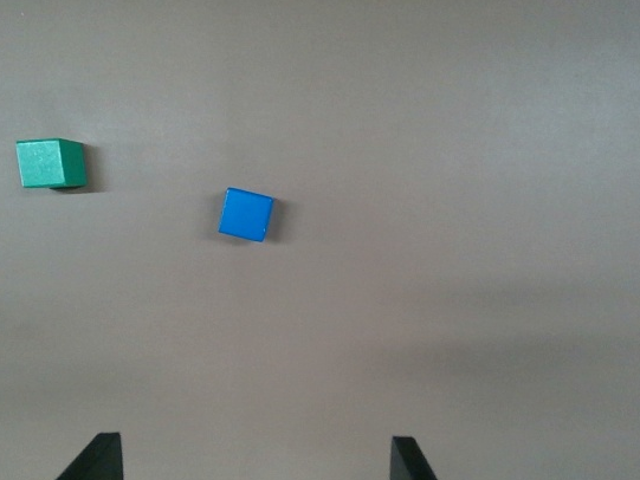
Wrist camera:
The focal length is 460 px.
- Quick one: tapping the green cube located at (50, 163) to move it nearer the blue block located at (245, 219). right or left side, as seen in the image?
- left
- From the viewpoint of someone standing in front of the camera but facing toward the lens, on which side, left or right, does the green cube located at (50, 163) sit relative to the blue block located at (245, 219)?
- right
